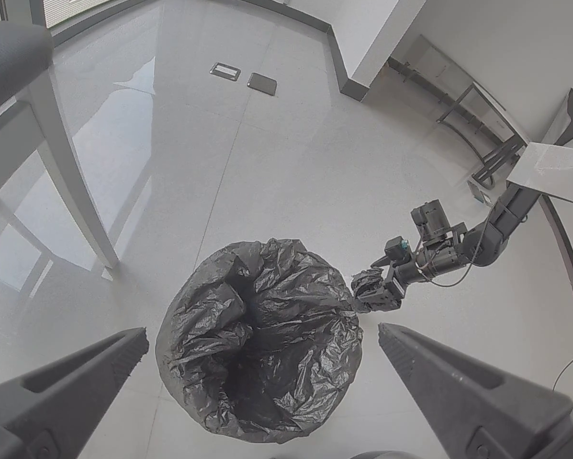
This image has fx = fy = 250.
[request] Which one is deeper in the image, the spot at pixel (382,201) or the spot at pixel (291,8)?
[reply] the spot at pixel (291,8)
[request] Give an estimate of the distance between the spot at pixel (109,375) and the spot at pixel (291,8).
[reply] approximately 2.548 metres
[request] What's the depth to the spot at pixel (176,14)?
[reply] approximately 1.070 metres
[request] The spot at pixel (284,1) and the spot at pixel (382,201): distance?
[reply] approximately 2.053 metres
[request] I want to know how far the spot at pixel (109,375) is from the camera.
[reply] approximately 0.063 metres
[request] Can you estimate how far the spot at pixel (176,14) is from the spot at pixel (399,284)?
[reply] approximately 1.740 metres
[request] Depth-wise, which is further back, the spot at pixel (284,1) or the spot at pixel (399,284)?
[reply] the spot at pixel (284,1)
